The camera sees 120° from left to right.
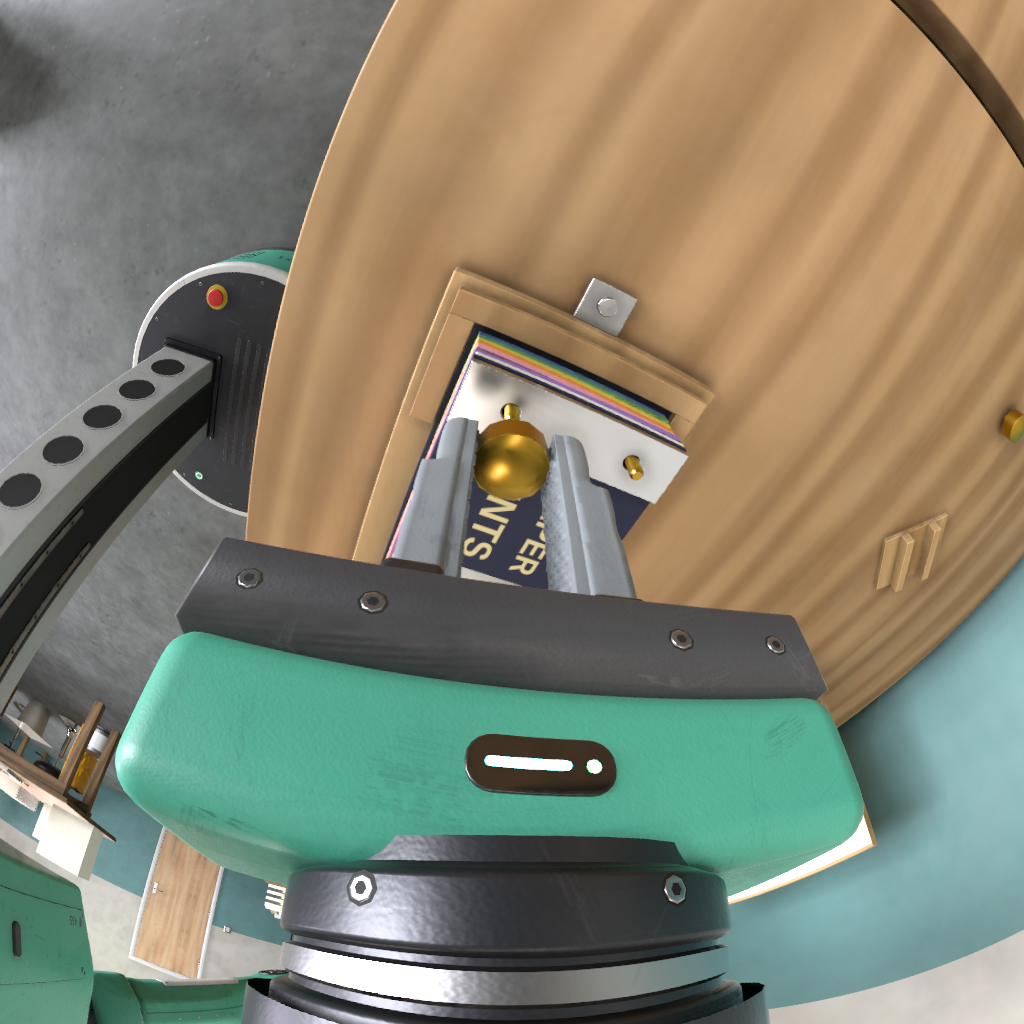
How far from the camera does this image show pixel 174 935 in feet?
10.110

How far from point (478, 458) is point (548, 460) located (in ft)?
0.071

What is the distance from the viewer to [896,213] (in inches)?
6.64

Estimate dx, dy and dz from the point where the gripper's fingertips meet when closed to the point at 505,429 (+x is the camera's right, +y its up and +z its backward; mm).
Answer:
(-2, 5, 15)

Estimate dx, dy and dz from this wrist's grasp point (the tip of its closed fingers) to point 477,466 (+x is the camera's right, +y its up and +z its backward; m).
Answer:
(-0.010, -0.006, 0.012)

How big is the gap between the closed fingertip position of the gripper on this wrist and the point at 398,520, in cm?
13.0

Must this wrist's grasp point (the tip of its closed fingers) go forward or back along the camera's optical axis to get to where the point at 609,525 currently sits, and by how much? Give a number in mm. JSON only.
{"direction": "back", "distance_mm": 41}

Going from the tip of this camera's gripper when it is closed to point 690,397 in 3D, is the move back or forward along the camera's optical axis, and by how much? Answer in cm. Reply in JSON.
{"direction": "forward", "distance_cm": 6.0}

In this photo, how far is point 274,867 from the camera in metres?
0.050

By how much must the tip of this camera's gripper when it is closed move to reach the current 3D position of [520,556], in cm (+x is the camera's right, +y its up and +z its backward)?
(0.5, -4.2, -7.5)

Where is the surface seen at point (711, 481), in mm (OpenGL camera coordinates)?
(119, 18, -275)

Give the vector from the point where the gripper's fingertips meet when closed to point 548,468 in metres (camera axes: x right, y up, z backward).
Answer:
(0.012, -0.006, 0.011)

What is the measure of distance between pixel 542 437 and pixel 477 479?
0.025 m

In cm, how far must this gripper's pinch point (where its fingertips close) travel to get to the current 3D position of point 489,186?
12.5

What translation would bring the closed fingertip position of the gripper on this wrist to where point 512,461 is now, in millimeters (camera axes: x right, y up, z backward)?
(1, -5, 15)

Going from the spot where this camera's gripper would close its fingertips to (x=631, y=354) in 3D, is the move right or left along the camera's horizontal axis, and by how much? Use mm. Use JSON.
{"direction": "right", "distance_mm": 57}

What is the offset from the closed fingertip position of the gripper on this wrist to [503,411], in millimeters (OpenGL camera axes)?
(-3, 20, -29)

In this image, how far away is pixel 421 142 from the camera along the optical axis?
0.168m

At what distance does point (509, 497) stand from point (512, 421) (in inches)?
0.97

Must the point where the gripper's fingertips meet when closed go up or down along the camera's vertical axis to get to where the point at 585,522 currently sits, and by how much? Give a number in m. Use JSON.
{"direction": "down", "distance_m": 0.023}
